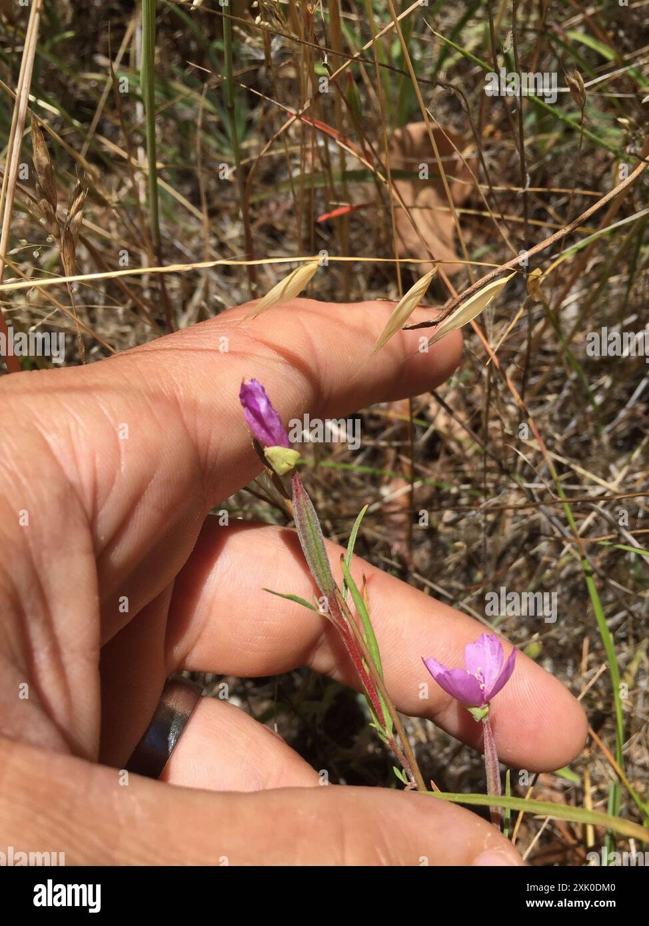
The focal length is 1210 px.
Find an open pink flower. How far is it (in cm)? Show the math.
Location: (475, 672)
Edge pixels: (441, 687), (516, 653)
Apparent span = √((516 − 441)² + (687 − 653)²) = 82 px
True span ≈ 1.3 cm
Depth = focal length × true span / apparent span = 1210 × 1.3 / 82 = 19.2 cm
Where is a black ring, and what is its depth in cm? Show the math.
Location: (165, 728)
Edge pixels: (140, 774), (189, 681)
Apparent span = √((189 − 140)² + (774 − 681)²) = 105 px
True span ≈ 1.9 cm
Depth = focal length × true span / apparent span = 1210 × 1.9 / 105 = 21.9 cm
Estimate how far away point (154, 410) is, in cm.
18.7
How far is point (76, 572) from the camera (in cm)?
17.2
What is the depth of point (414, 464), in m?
0.27
